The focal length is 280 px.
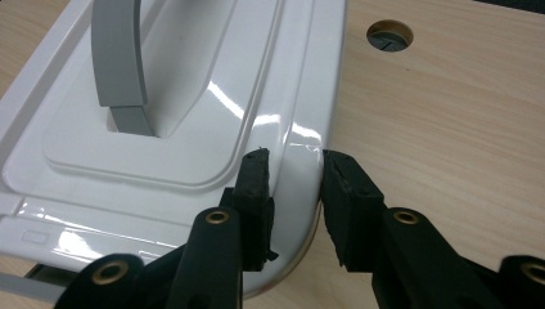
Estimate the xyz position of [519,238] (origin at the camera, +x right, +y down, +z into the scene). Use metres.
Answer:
(0.189, 0.063, 0.210)

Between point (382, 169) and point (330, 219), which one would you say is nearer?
point (330, 219)

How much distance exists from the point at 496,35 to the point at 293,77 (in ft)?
0.902

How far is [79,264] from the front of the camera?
129 mm

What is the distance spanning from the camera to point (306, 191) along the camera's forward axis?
11.3cm

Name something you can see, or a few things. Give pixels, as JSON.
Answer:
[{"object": "grey handle", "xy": [118, 63]}]

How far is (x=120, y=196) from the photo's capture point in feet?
0.540

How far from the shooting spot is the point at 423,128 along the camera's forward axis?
0.845ft

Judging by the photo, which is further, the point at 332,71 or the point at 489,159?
the point at 489,159

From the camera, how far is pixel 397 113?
0.267 m

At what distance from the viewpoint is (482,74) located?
275mm

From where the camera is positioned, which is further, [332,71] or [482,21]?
[482,21]

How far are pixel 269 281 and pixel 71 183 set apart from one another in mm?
146

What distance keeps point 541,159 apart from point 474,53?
0.401 feet

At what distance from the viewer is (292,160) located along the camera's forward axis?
0.404ft

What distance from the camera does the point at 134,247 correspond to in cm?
13.1

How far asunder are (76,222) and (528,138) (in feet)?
1.143

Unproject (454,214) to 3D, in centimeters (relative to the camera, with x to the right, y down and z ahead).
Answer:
(14.7, 4.8, 22.3)
